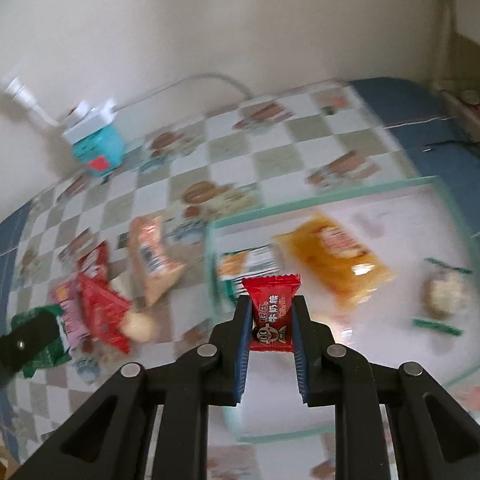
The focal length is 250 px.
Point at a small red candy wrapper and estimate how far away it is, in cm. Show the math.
Position in the image: (271, 294)
Opposite edges: (270, 276), (276, 351)
Size in the image = sqrt((276 - 270)^2 + (351 - 276)^2) = 75 px
Actual size ≈ 3.6 cm
Distance from the camera = focal length * actual size / size in the image = 250 * 3.6 / 75 = 12.0 cm
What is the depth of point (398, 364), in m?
0.198
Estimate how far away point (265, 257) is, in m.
0.246
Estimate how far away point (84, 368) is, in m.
0.235
